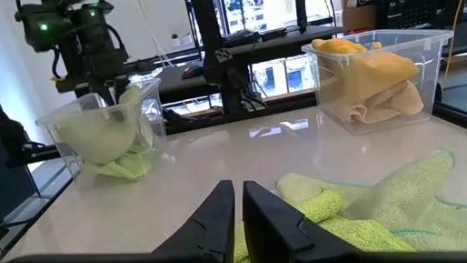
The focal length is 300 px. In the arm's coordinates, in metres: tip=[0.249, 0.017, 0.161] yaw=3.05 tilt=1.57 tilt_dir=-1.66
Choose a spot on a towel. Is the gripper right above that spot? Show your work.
Towel: at (438, 224)
Where the gripper would land: below the image
Offset right in the image ≈ 0.193 m
Offset up in the image ≈ 0.159 m
Image right, in the arm's axes = (cos(yaw), sin(yaw)) = (cos(3.05), sin(3.05)) = (-0.996, 0.091)
Image up, in the arm's axes = (-sin(yaw), cos(yaw)) = (-0.091, -0.996)
Move = offset right · image right + offset up · image up = 0.193 · (-0.996, 0.091) + 0.159 · (-0.091, -0.996) = (-0.207, -0.141) m
New position = tip + move = (0.249, 0.017) + (-0.207, -0.141) = (0.042, -0.124) m
Length of the move = √((-0.207)² + (-0.141)²) = 0.250 m
Lined up (within 0.02 m)? 0.250 ≥ 0.02, so no
